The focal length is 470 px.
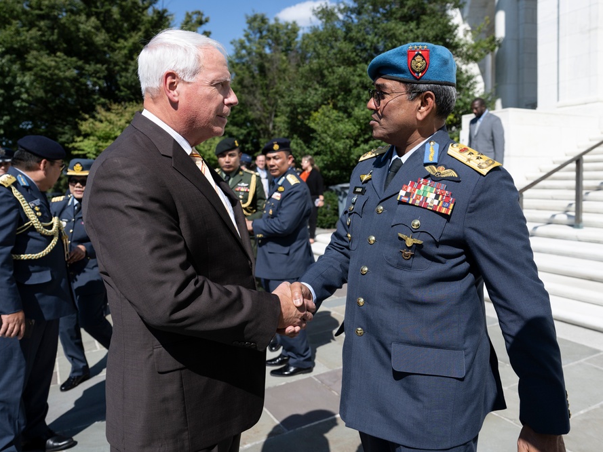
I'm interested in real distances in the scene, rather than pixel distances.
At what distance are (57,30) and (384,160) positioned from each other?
26.6 metres

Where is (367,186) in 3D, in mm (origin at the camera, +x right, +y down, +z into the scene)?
(283, -170, 2005)

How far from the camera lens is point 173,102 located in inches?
66.3

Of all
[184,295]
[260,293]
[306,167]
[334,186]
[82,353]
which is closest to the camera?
[184,295]

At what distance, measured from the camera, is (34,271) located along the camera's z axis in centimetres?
318

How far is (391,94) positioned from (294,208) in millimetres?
2676

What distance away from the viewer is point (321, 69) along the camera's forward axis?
1706 centimetres

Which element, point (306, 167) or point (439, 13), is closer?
point (306, 167)

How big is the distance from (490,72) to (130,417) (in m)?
17.9

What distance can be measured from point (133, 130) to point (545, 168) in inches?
403

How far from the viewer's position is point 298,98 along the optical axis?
18.0 metres

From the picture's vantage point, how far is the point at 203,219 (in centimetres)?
157

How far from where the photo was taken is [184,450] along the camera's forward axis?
1.61 meters

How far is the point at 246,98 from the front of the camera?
26170 millimetres

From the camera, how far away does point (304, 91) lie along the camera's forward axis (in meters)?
18.6

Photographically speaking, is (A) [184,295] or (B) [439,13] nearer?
(A) [184,295]

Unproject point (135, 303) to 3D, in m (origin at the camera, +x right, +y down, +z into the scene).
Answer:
(-0.51, 0.24, 1.46)

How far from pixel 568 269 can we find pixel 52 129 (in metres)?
25.0

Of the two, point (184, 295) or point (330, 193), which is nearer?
point (184, 295)

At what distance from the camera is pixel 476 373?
5.42 feet

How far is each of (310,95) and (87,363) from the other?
14.6m

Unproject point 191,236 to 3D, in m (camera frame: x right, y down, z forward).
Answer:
(-0.36, 0.04, 1.53)

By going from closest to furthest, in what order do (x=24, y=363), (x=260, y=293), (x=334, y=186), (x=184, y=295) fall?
(x=184, y=295) < (x=260, y=293) < (x=24, y=363) < (x=334, y=186)
